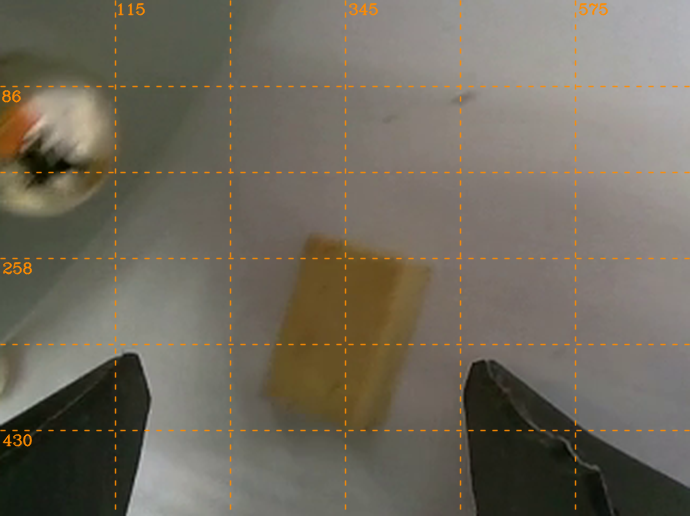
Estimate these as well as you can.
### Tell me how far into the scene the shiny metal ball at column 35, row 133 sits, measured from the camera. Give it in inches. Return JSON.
{"estimate_in": 4.6}

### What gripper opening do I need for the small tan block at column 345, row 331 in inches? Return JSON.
{"estimate_in": 1.0}

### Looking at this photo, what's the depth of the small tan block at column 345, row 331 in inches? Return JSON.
{"estimate_in": 6.1}

